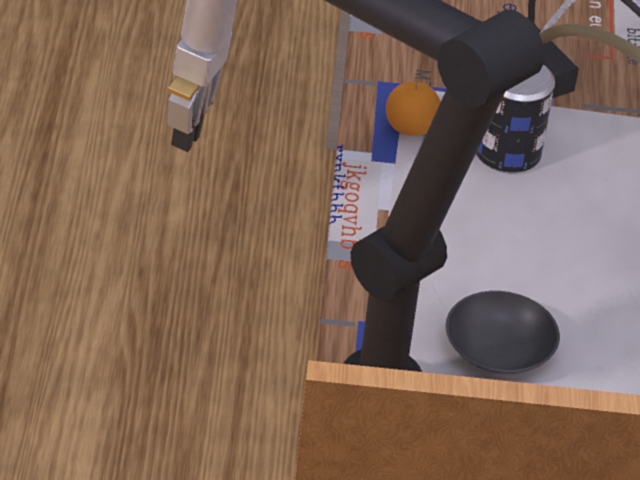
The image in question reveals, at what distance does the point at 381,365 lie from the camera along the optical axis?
235.8 cm

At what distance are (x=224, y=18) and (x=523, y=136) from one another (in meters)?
0.440

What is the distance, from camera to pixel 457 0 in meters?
2.906

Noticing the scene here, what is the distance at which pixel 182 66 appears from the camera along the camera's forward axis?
2386mm

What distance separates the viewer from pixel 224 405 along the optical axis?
344.0 centimetres

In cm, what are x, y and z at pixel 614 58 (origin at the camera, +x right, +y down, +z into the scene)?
(33.9, -20.9, 284.8)

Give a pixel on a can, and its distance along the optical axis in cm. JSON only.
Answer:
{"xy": [519, 126], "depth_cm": 263.4}

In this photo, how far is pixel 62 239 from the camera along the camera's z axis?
366.1 centimetres

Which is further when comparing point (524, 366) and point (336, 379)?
point (524, 366)

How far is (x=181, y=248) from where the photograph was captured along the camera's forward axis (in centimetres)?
366.7

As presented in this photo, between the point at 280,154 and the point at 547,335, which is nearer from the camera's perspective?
the point at 547,335

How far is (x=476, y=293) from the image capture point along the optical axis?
250.4 centimetres

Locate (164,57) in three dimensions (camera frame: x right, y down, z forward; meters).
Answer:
(-0.251, -0.295, 3.993)

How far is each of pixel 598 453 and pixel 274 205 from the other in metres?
1.939

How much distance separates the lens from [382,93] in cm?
276.8

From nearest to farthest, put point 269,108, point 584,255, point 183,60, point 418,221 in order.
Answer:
point 418,221, point 183,60, point 584,255, point 269,108

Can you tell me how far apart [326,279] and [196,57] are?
11.83 inches

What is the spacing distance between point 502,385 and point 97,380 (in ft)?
5.553
